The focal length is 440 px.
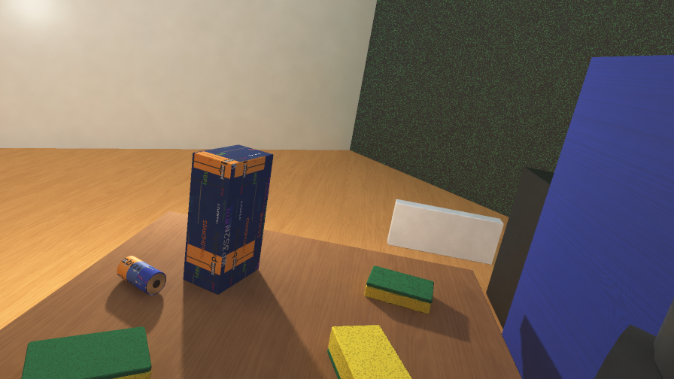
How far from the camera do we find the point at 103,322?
0.521 metres

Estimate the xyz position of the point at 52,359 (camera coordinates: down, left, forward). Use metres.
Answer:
(0.160, 0.269, 0.415)

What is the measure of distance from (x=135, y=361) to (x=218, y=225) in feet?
0.666

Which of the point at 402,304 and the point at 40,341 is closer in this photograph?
the point at 40,341

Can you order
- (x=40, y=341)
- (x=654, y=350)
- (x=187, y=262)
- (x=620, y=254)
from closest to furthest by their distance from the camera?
(x=654, y=350) < (x=40, y=341) < (x=620, y=254) < (x=187, y=262)

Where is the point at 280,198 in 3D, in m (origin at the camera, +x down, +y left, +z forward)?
(0.062, 0.372, 2.913)

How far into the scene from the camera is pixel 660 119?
53.1cm

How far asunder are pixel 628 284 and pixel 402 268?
1.164ft

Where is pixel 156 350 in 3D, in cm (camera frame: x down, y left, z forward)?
(18.0, 20.2, 49.0)

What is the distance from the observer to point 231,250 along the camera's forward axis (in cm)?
61.5

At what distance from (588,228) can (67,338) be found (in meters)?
0.678

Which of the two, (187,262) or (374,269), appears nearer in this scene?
(187,262)

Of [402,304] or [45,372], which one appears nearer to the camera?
[45,372]

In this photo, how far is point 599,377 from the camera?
216mm

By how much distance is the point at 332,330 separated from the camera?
20.59 inches

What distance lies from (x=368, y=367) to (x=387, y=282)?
22.5 cm

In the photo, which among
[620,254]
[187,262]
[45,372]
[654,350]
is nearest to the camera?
[654,350]

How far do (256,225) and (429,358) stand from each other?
0.306 m

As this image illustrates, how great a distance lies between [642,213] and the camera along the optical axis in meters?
0.532

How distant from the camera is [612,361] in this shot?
0.218 m

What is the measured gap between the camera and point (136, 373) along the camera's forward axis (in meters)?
0.421

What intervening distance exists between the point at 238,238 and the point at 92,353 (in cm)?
23.7

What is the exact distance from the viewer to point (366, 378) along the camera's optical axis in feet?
1.479
